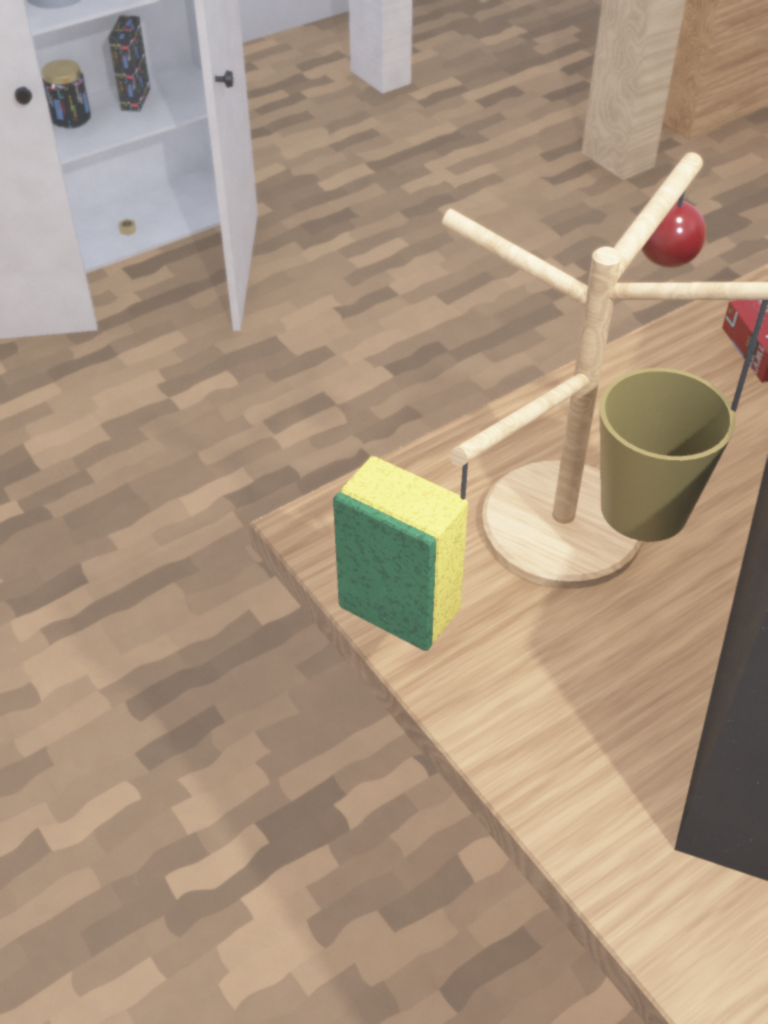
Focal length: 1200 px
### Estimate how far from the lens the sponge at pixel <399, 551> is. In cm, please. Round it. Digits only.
61

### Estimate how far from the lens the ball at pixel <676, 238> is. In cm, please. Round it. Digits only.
75

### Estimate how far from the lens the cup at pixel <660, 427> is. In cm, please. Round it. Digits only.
73

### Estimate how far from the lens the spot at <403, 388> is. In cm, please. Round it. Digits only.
219

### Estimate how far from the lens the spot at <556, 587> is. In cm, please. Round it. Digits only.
79

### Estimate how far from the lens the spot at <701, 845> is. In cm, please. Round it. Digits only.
66

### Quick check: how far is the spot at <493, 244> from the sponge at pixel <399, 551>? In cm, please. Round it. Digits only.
20

